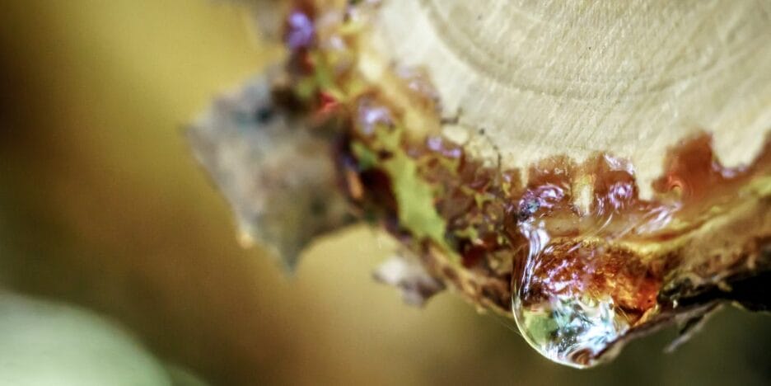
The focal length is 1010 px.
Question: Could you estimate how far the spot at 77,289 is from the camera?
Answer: 10.4 cm

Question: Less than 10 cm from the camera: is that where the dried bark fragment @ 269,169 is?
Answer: Yes

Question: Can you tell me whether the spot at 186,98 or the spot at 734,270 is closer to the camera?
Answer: The spot at 734,270

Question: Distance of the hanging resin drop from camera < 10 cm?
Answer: Yes

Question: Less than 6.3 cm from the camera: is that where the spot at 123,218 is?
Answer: No

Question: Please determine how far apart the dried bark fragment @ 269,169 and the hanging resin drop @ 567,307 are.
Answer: 3.3 cm

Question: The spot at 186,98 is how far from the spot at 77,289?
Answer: 2.5 cm

